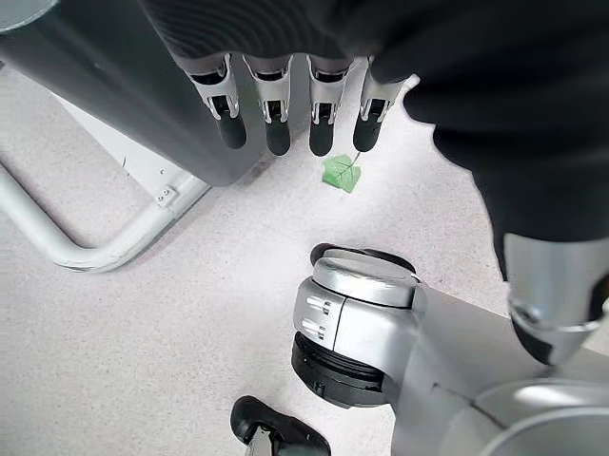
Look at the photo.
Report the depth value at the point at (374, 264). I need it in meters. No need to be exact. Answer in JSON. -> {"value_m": 0.26}
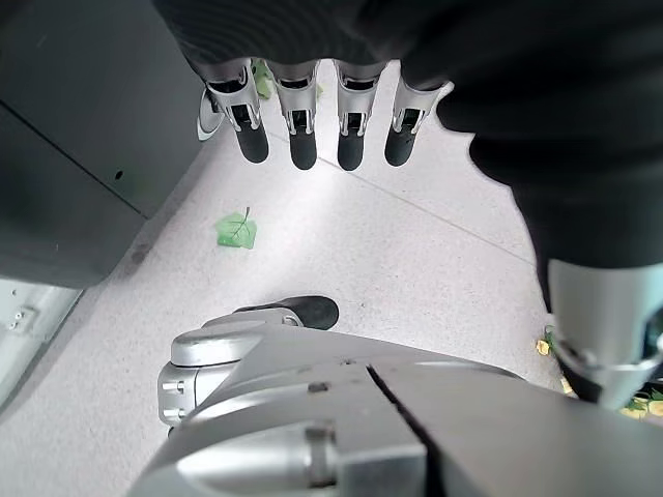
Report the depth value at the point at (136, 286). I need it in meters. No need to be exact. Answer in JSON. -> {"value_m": 0.58}
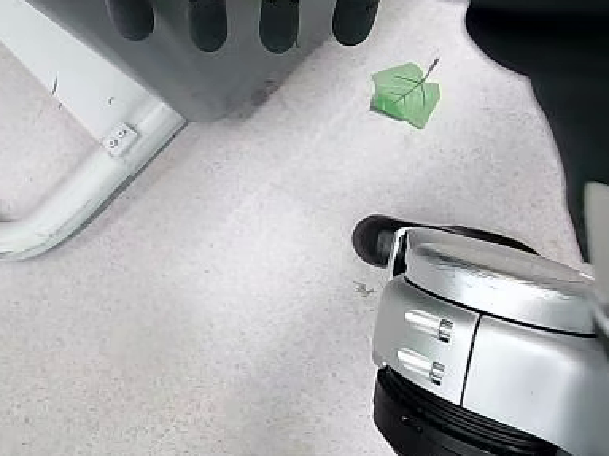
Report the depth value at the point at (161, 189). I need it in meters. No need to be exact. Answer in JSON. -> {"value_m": 0.61}
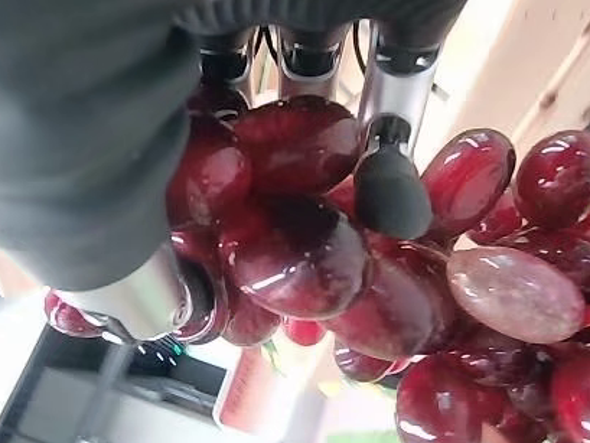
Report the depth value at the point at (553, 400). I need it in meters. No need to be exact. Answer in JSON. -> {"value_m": 0.11}
